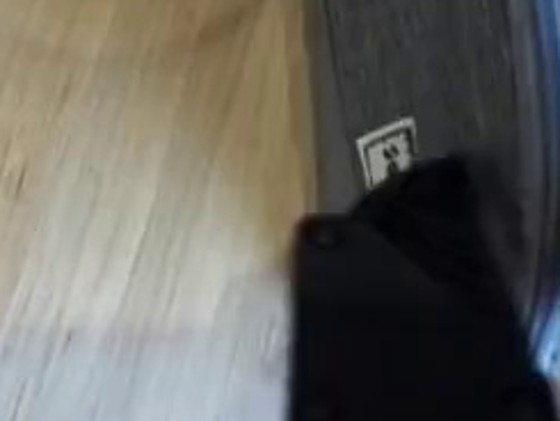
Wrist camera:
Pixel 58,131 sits twenty-seven centimetres from the camera.
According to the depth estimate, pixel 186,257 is twenty-six centimetres from the camera.
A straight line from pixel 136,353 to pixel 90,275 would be three centimetres long.
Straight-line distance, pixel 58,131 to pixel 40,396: eight centimetres.
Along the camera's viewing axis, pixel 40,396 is twenty-five centimetres out.
